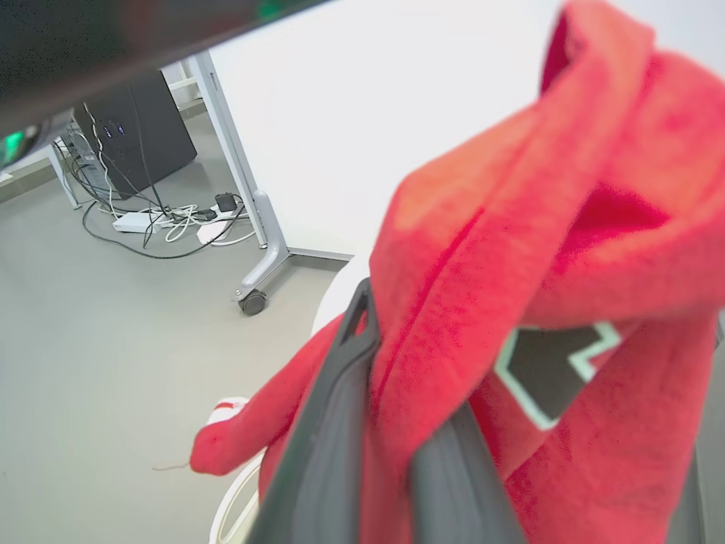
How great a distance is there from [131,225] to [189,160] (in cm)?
81.0

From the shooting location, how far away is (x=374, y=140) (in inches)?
27.20

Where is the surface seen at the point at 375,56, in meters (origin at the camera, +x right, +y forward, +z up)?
(0.021, 0.597, 0.353)

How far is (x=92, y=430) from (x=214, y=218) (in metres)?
0.80

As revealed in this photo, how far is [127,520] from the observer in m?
0.58

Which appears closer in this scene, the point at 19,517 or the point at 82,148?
the point at 19,517

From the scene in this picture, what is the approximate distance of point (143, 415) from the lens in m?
0.74

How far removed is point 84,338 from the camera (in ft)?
3.17

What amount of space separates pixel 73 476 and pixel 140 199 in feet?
4.24

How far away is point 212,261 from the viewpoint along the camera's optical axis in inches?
45.75

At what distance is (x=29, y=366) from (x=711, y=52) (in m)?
1.43

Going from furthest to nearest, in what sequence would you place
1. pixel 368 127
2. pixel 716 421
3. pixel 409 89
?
1. pixel 368 127
2. pixel 409 89
3. pixel 716 421

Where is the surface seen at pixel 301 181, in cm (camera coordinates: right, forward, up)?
(-13.5, 83.3, 20.1)

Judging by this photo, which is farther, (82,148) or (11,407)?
(82,148)

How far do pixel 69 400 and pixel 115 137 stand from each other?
1.23 meters

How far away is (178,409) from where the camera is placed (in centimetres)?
73.2

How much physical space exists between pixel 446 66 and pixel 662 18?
28.3cm

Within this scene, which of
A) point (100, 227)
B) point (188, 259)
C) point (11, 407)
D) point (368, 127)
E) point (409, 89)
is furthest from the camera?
point (100, 227)

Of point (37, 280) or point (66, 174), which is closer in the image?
point (37, 280)

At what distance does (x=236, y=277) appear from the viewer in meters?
1.06

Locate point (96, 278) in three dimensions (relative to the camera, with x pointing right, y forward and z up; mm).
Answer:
(-831, 1195, -20)

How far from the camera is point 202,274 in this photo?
3.633ft

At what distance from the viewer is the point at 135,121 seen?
1.69 metres
